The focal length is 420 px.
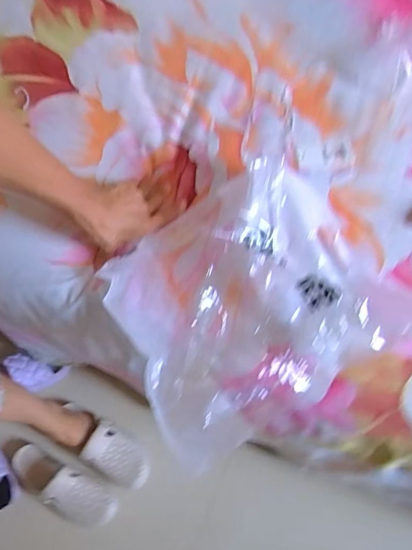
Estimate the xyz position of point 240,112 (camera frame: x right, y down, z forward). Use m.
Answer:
(0.048, -0.226, 0.630)

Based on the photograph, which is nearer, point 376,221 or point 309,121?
point 376,221

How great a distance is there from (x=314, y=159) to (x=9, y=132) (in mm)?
395

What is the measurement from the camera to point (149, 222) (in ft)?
1.801

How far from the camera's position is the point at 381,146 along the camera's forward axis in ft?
2.018

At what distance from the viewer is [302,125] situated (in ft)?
2.077

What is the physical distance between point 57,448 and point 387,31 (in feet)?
3.227

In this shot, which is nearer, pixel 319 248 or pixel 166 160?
pixel 319 248

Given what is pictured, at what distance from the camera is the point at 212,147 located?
0.601 meters

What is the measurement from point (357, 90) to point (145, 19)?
345 mm

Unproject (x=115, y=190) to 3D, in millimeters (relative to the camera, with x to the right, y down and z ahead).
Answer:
(-111, -101, 529)

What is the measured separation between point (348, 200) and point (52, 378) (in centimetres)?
75.2

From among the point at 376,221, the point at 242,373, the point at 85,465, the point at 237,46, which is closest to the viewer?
the point at 242,373

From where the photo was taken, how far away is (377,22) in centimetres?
70.8

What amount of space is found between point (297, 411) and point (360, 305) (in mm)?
168

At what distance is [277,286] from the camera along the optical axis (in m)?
0.491

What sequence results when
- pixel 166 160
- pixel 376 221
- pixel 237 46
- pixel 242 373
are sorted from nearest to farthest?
pixel 242 373 → pixel 376 221 → pixel 166 160 → pixel 237 46

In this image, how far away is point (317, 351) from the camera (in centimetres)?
45.8

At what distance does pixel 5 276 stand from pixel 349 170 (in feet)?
1.601

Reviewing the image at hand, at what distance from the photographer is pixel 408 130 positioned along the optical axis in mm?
624

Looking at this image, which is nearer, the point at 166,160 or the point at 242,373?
the point at 242,373

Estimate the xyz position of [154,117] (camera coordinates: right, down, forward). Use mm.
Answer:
(-75, -222, 635)

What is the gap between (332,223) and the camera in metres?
0.539
